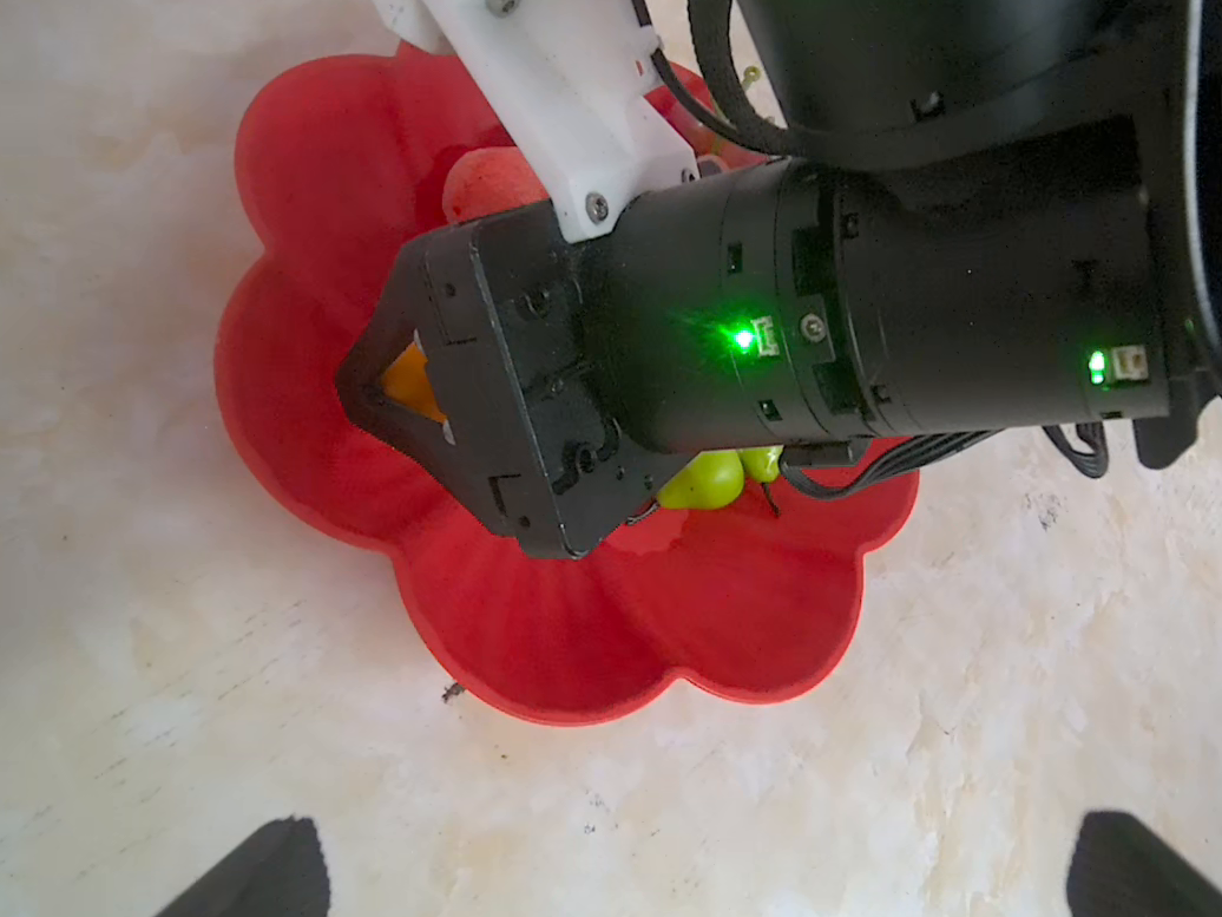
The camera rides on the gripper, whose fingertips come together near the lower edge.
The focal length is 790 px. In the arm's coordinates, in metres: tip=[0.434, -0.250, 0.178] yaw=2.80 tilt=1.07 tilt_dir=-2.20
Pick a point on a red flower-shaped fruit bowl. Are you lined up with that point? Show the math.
Red flower-shaped fruit bowl: at (715, 598)
Going straight down, the gripper lands at: (408, 897)
Error right in the picture ≈ 0.085 m
Error up in the picture ≈ 0.086 m
Picture right, in the arm's axes = (cos(yaw), sin(yaw)) = (cos(2.80), sin(2.80)) = (-0.942, 0.335)
Picture up, in the arm's axes = (-sin(yaw), cos(yaw)) = (-0.335, -0.942)
Move = error right × picture right + error up × picture up = 0.085 × (-0.942, 0.335) + 0.086 × (-0.335, -0.942) = (-0.109, -0.053) m
New position = tip + move = (0.434, -0.250) + (-0.109, -0.053) = (0.325, -0.303) m
Length of the move = √((-0.109)² + (-0.053)²) = 0.121 m
Lined up (within 0.02 m)? 0.121 ≥ 0.02, so no
